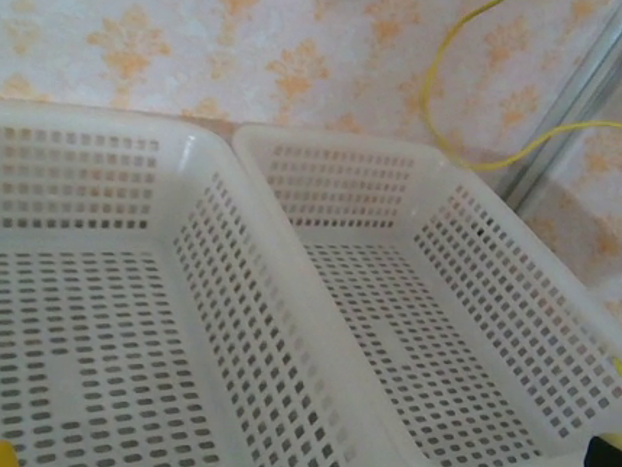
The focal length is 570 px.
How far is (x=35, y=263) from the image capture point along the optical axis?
421 millimetres

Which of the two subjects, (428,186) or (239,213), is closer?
(239,213)

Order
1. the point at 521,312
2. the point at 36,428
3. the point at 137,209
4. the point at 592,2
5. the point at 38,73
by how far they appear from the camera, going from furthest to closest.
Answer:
the point at 592,2 → the point at 521,312 → the point at 137,209 → the point at 38,73 → the point at 36,428

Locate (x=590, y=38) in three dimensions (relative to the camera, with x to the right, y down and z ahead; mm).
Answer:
(297, -207, 621)

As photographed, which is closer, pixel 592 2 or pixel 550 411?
pixel 550 411

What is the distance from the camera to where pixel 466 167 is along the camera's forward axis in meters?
0.595

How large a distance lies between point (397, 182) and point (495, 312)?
0.539ft

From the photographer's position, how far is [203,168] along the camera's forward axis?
453 mm

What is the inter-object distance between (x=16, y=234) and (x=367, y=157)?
32.2cm

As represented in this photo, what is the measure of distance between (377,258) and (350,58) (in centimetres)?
20.0

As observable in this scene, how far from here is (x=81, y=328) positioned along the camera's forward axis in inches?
15.53

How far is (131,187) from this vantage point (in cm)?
45.7

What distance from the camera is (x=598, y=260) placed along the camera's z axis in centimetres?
65.4

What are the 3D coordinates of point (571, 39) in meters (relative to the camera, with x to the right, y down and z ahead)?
(0.273, -0.202, 0.610)

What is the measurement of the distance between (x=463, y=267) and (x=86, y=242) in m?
0.352

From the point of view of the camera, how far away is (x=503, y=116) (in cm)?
64.9

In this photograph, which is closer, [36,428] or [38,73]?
[36,428]

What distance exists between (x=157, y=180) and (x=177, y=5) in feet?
0.443

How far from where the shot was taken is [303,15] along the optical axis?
459 mm

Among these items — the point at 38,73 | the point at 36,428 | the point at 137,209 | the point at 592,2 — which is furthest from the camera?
the point at 592,2

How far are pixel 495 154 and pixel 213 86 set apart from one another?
0.373 m

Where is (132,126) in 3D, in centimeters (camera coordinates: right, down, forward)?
(-13.7, -8.2, 43.6)

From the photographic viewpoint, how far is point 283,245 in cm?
38.1
